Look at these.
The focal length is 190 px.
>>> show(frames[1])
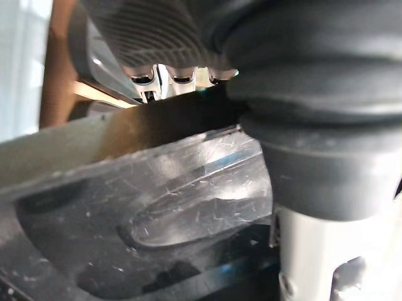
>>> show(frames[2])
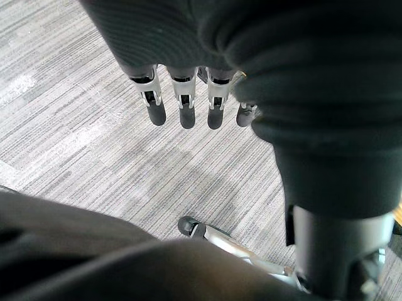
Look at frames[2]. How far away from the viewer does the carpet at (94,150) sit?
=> 0.601 m.
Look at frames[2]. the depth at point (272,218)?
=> 0.602 m.
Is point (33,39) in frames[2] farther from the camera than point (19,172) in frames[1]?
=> Yes.
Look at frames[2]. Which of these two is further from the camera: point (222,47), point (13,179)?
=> Point (13,179).
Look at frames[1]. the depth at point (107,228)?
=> 0.145 m.
